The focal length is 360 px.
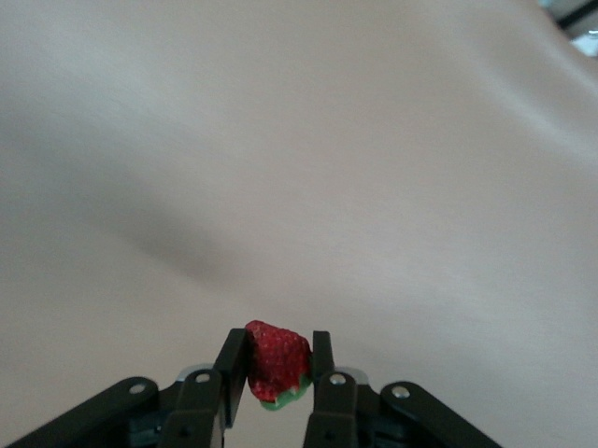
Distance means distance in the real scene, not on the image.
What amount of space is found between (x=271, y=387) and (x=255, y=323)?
0.029 meters

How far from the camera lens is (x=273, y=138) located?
28.3cm

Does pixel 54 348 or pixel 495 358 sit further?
pixel 495 358

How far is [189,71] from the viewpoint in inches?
10.88

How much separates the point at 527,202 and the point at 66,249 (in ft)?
1.218

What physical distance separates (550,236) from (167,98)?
330 millimetres

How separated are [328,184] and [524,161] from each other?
0.164 metres

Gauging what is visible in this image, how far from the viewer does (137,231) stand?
0.919 feet

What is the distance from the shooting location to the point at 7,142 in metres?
0.272

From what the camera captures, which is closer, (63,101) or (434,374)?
(63,101)

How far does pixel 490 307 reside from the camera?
0.302 m

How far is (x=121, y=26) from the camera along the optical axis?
0.272m

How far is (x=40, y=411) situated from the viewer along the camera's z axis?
0.283 metres

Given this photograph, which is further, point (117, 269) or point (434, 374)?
point (434, 374)

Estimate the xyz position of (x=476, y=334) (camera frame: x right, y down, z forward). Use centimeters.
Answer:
(14.6, 9.0, 30.2)

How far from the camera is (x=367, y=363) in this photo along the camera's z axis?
0.298 m

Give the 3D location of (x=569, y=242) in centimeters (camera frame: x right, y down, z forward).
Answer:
(22.5, 1.2, 30.2)

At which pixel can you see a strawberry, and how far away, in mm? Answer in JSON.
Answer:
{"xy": [277, 363], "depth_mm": 137}
